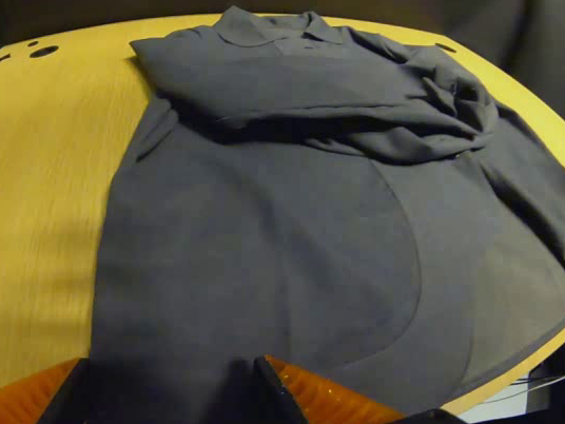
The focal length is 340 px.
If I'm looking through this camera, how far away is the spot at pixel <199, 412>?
~13.2 cm
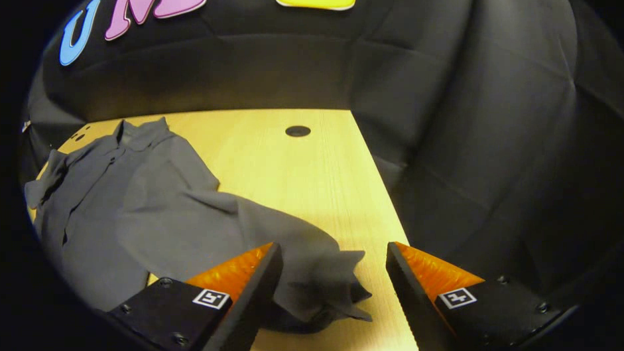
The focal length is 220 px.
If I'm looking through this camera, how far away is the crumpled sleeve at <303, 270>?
~18.3 cm
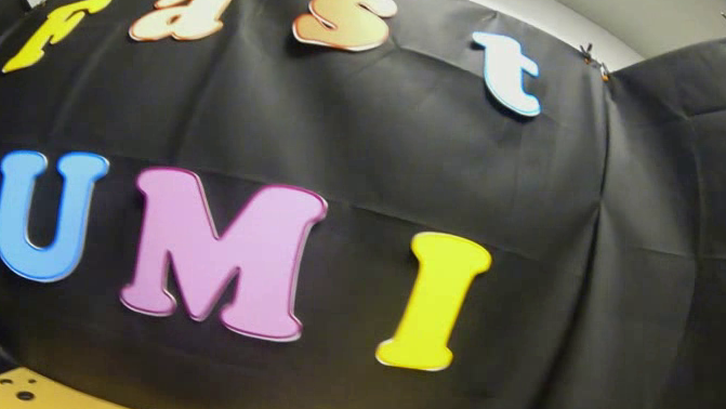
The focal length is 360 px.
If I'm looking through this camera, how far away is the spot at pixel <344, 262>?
~60.8 cm
